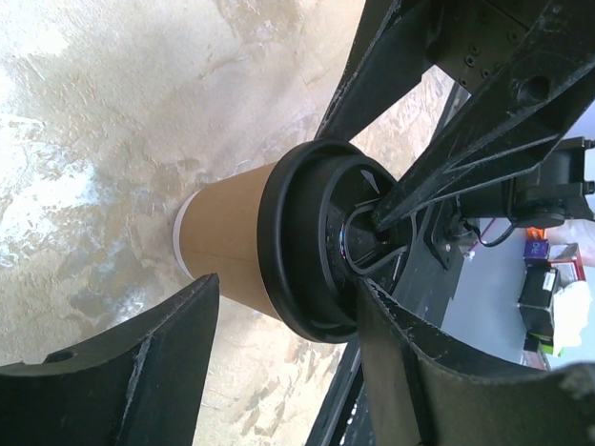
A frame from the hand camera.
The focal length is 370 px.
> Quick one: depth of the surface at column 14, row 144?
Approx. 15.7 cm
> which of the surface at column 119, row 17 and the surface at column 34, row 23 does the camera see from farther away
The surface at column 119, row 17
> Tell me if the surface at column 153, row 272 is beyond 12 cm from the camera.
Yes
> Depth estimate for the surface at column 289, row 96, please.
Approx. 27.3 cm
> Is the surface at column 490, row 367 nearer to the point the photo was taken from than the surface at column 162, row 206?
Yes
